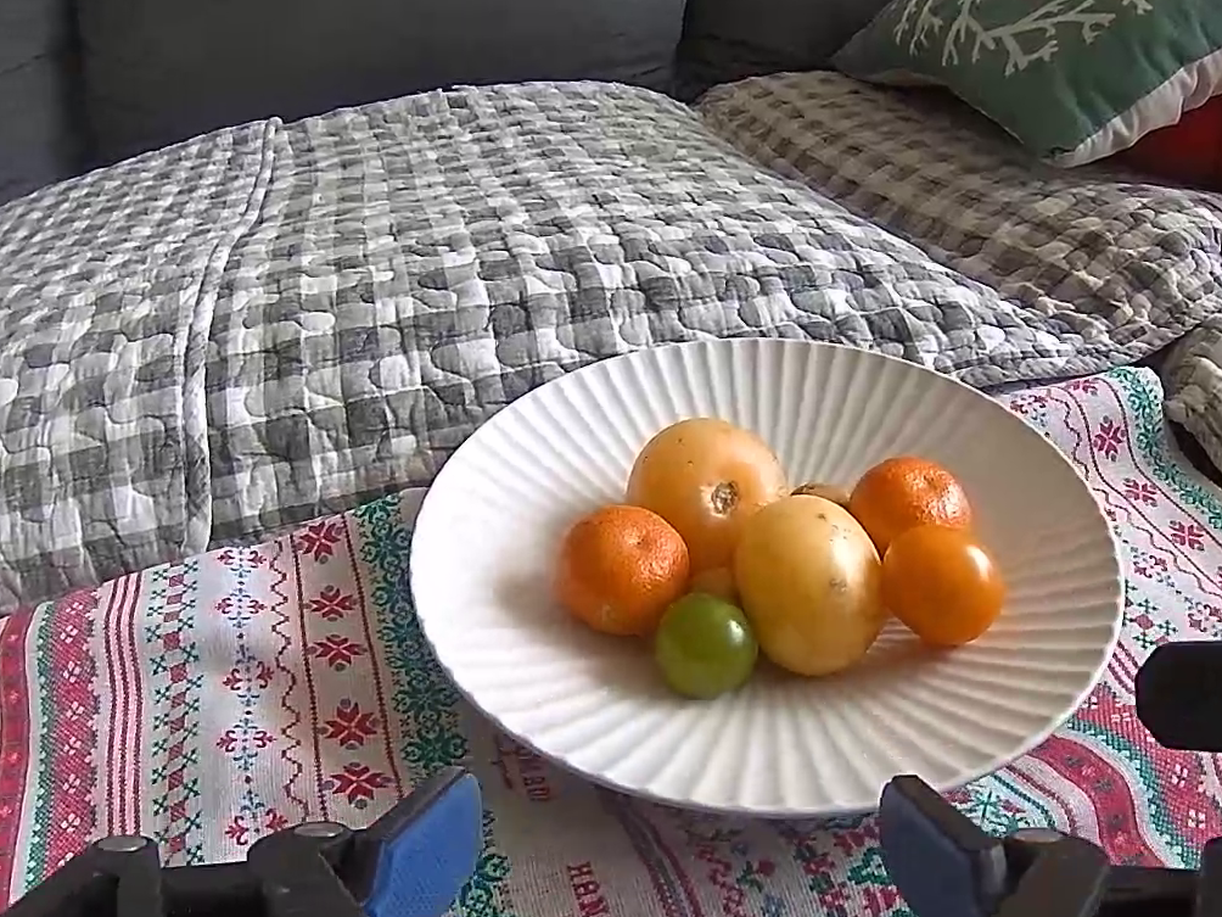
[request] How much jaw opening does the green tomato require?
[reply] Best guess: 2.6 centimeters.
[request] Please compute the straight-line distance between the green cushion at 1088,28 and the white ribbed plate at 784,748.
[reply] About 45.8 centimeters.
